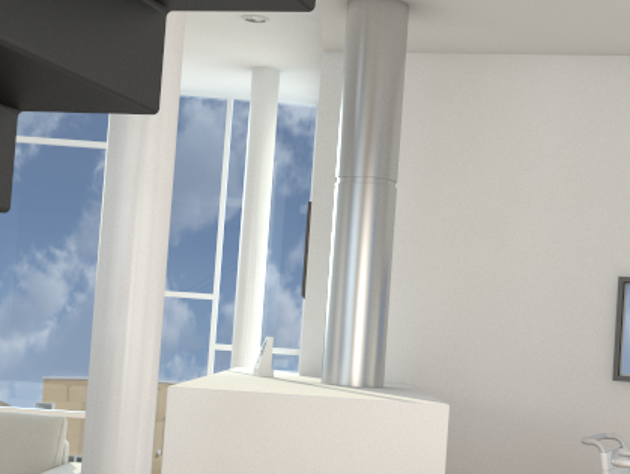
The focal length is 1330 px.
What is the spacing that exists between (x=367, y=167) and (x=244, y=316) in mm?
2475

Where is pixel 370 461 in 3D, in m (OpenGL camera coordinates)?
(0.15, -0.59, -3.52)

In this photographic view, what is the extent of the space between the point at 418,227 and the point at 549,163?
589 millimetres

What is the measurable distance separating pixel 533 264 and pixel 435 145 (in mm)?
633

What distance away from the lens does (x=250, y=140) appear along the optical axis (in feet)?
23.1

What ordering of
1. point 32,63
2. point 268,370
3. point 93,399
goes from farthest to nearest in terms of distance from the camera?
point 268,370 → point 93,399 → point 32,63

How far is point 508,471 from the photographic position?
5222 mm

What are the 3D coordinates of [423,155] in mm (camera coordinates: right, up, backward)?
(444, 331, -5445)

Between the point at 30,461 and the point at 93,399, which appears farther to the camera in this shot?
the point at 30,461

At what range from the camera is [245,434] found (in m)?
3.53

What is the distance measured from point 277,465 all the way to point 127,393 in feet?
2.61

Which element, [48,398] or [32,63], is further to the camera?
[48,398]

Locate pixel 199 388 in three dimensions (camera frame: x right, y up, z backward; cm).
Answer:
(-30, -40, -354)

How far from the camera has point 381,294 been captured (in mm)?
4607

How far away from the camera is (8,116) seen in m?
2.17

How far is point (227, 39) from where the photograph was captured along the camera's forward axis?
6.47 meters

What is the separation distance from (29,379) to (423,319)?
11.2 ft

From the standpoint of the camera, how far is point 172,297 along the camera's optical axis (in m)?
8.01

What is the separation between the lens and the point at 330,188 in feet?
18.2

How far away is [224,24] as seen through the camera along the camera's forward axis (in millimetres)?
6165

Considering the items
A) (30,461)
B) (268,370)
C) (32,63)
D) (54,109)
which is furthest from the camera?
(30,461)

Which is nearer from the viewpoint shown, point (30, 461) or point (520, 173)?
point (520, 173)

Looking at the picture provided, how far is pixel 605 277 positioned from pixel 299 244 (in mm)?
3101
